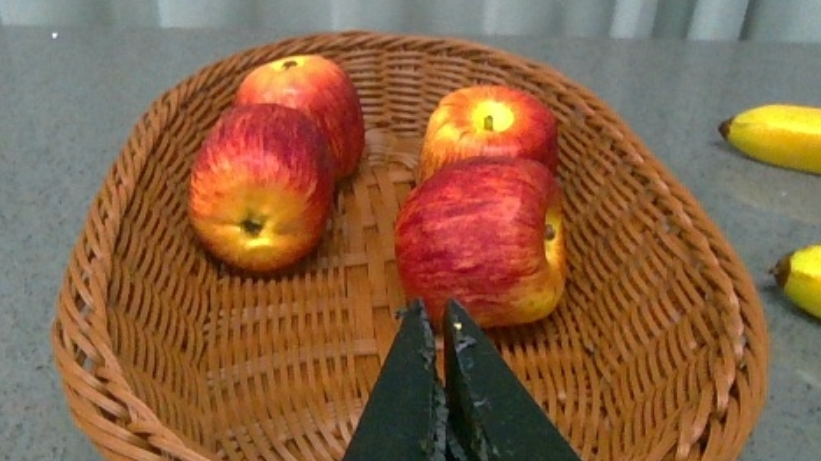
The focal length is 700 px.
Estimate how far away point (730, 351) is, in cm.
20.5
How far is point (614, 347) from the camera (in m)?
0.270
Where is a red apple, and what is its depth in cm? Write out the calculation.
Pixel: (309, 83)
Edge pixels: (260, 65), (364, 140)
Size in the image = √((364 - 260)² + (140 - 65)²) = 128 px
Physical size ≈ 6.7 cm
Distance = focal length · physical size / size in the image = 700 · 6.7 / 128 = 36.6 cm
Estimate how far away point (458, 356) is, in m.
0.084
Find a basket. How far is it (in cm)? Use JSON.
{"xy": [220, 382], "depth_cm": 26.5}
